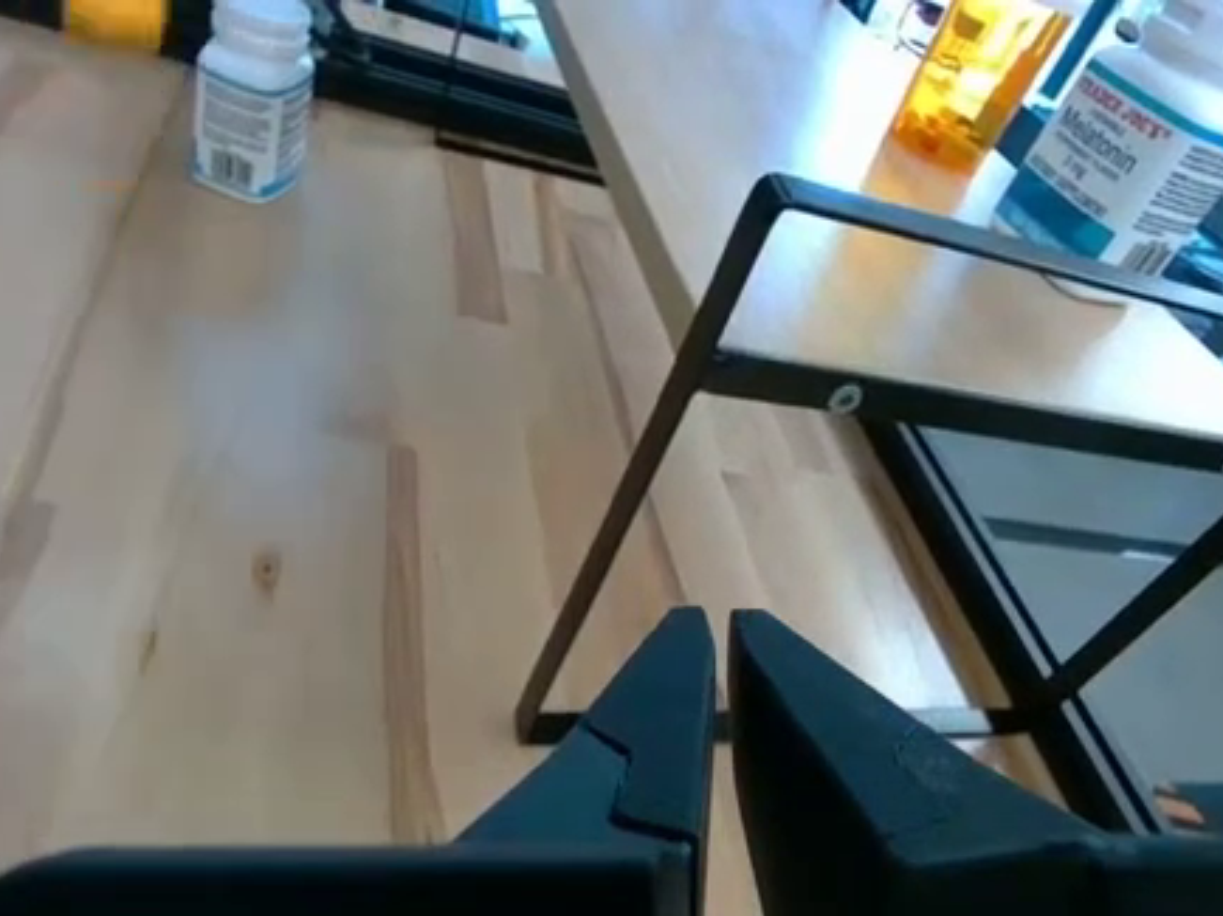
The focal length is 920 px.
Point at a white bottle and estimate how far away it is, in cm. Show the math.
Pixel: (252, 83)
Endpoints: (195, 98), (307, 102)
Span in the image = √((307 − 195)² + (102 − 98)²) = 112 px
Physical span ≈ 4.6 cm
Distance = focal length × physical span ÷ span in the image = 920 × 4.6 ÷ 112 = 37.8 cm
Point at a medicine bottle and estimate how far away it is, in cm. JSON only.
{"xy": [990, 43], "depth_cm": 31.9}
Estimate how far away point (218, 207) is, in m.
0.42
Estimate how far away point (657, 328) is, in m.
0.47
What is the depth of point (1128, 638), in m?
0.31
